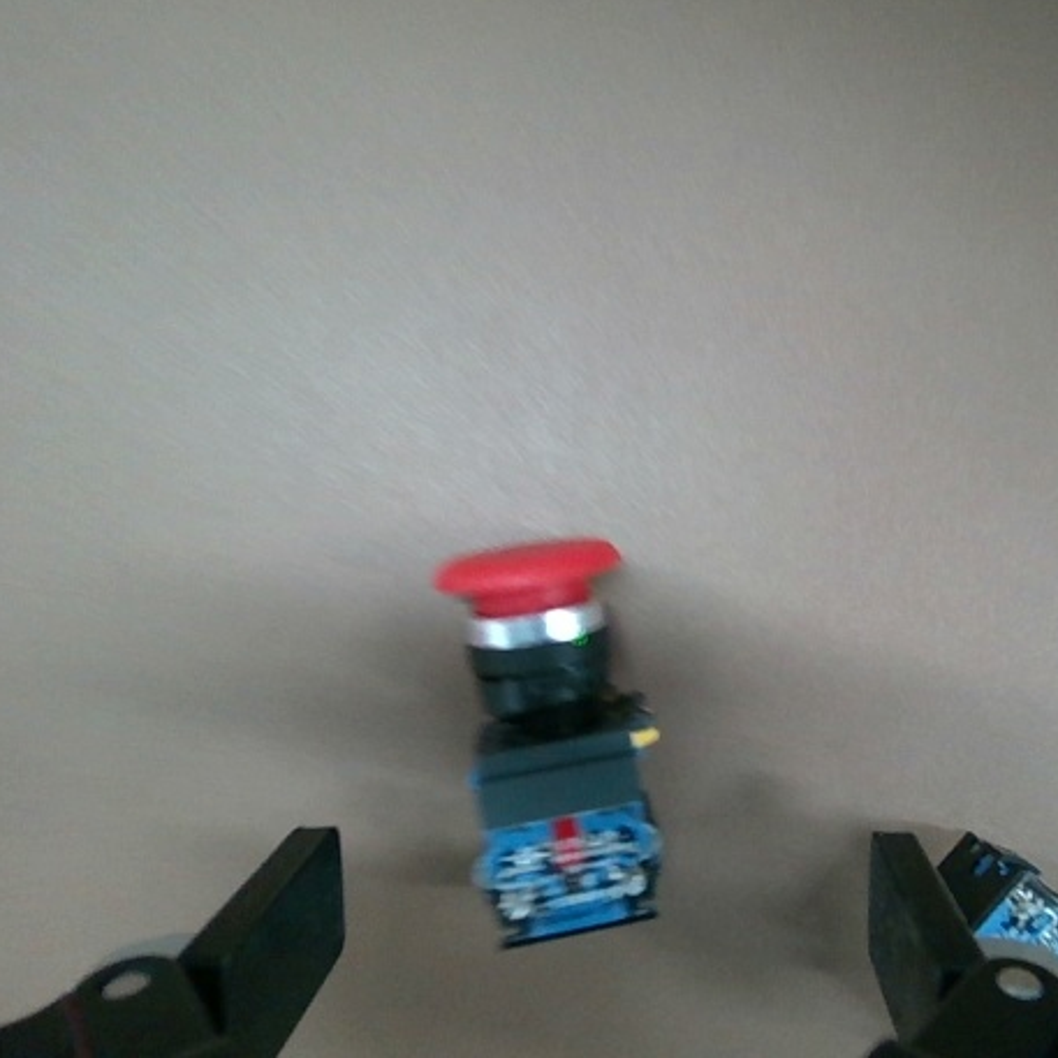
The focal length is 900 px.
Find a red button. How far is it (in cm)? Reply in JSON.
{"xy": [510, 582], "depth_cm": 17.9}
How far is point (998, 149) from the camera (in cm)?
22.3
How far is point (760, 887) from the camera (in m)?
0.210
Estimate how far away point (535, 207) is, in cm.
20.8
